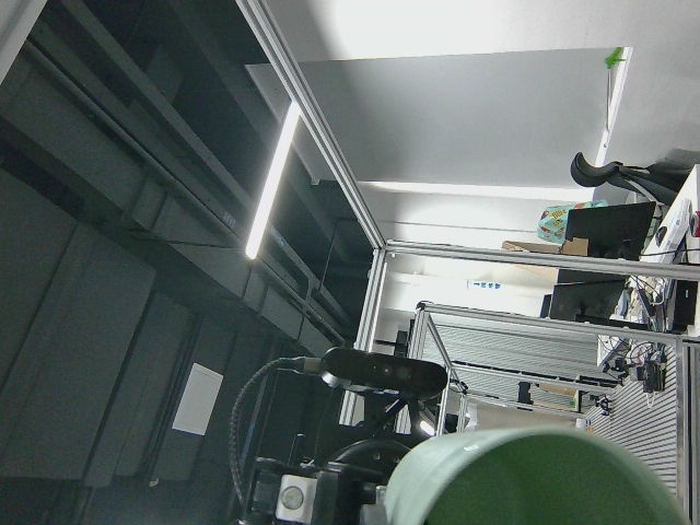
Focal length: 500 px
Need depth of the spot at (388, 416) from the camera. Reply in plain English. The spot at (388, 416) lies at roughly 0.34 m from the camera.
Estimate depth: the spot at (435, 457). Reply in plain English. Measured from the camera, the spot at (435, 457) is 0.20 m away.
So how far away from us is the spot at (603, 231) in this picture? Reply in plain English. Seen from the camera, the spot at (603, 231) lies at a depth of 2.10 m.
For this image, is the spot at (273, 473) less than 0.4 m away from the camera? yes
Please tell me the depth of the spot at (626, 214) as seen from the camera. Reply in plain English. The picture puts the spot at (626, 214) at a depth of 2.03 m.
